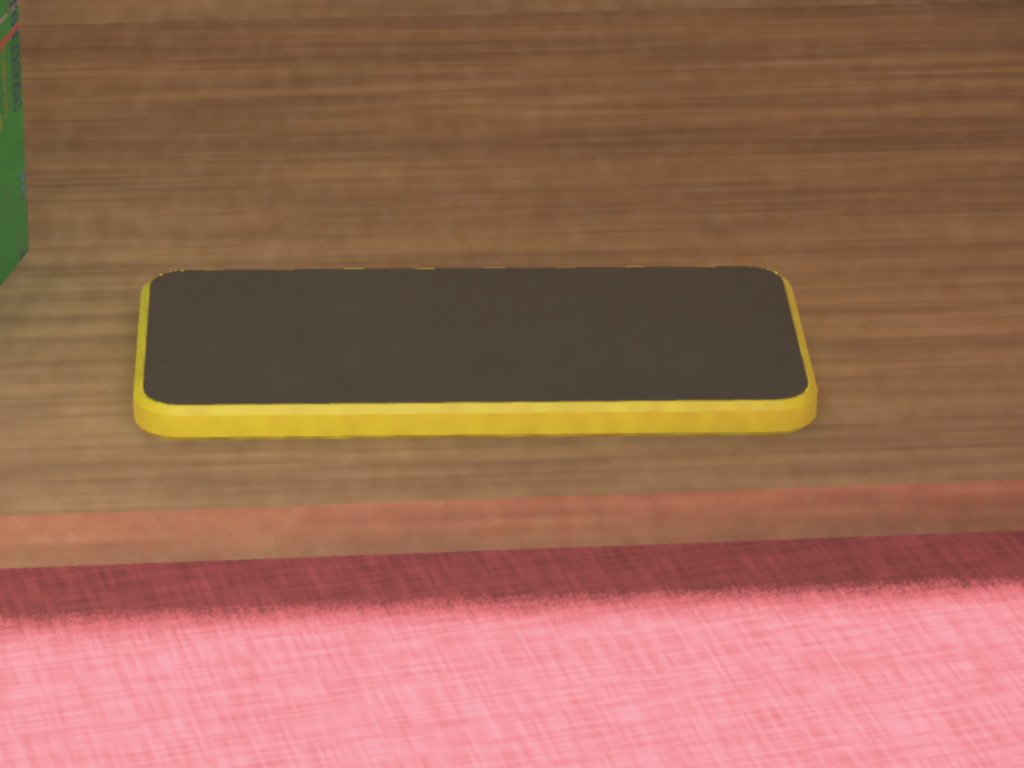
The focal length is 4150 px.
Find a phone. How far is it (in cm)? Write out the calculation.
Location: (471, 353)
Opposite edges: (136, 355), (807, 350)
Size in the image = √((807 − 136)² + (355 − 350)²) = 671 px
Actual size ≈ 14.4 cm
Distance = focal length × actual size / size in the image = 4150 × 14.4 / 671 = 89.1 cm
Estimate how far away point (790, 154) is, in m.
1.006
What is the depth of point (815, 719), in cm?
79.5
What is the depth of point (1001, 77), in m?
1.052
